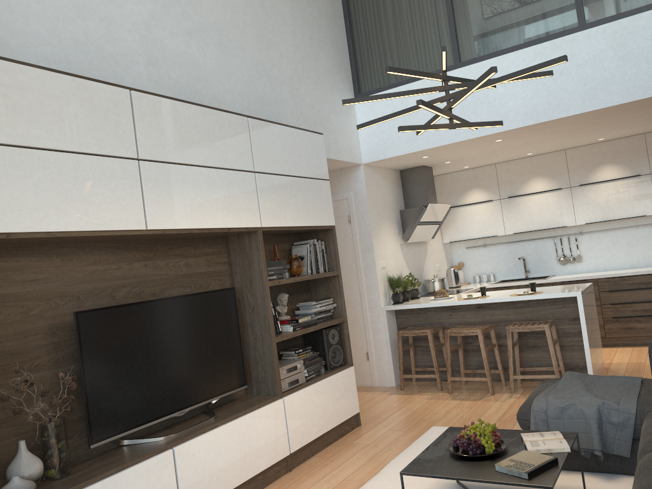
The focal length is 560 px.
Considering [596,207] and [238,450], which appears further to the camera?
[596,207]

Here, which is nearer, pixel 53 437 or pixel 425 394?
pixel 53 437

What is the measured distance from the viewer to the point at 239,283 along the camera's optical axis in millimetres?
4033

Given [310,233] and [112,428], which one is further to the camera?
[310,233]

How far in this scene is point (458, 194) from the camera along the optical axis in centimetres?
768

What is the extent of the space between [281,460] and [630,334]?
4.59m

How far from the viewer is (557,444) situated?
275 centimetres

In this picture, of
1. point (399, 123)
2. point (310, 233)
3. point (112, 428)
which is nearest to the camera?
point (112, 428)

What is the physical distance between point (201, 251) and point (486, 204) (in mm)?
4719

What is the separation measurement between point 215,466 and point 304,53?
12.4ft

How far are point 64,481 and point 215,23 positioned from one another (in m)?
3.29

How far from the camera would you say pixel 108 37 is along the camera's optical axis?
345 centimetres

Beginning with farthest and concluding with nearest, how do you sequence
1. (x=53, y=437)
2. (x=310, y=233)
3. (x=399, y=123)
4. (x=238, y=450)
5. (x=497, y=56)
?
(x=399, y=123), (x=497, y=56), (x=310, y=233), (x=238, y=450), (x=53, y=437)

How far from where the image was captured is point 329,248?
4.80 metres

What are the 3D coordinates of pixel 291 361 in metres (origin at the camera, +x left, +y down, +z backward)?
(0.25, 0.86, -4.18)

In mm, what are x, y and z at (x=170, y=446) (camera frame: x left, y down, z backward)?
(839, 1086, -3043)

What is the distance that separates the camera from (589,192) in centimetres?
682

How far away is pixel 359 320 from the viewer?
6.18m

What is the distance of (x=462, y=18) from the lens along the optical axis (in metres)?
5.50

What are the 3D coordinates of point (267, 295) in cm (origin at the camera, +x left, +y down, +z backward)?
(40, 35, -391)

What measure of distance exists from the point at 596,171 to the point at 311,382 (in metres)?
4.62

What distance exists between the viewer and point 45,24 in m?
3.10

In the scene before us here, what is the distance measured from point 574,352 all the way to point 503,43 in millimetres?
2961
